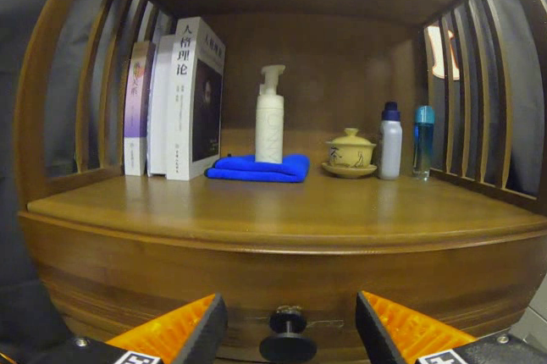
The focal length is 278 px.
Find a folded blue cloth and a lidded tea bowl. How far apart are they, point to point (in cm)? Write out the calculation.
Folded blue cloth: pixel (259, 168), depth ≈ 37.6 cm
Lidded tea bowl: pixel (349, 151), depth ≈ 40.0 cm
Difference in the image plane ≈ 13.3 cm
Depth difference = 40.0 − 37.6 = 2.4 cm
Total distance = √(difference in the image plane² + depth difference²) = √(13.3² + 2.4²) = 13.5 cm
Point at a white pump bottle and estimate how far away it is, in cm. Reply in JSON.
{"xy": [269, 118], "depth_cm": 40.5}
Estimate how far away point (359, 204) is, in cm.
26.6
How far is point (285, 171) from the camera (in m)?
0.371
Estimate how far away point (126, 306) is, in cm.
17.5
